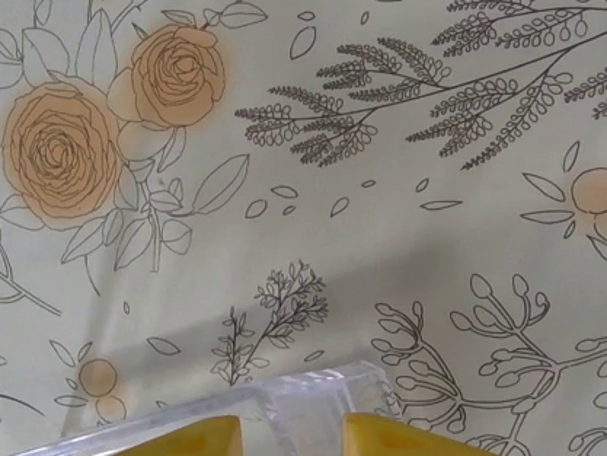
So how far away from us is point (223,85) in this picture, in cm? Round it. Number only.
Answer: 14
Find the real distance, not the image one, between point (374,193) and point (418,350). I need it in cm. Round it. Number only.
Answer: 4
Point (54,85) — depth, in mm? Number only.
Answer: 154
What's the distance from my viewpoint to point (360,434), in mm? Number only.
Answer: 82
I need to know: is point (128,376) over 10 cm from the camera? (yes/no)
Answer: yes
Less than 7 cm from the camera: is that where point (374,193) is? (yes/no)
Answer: no
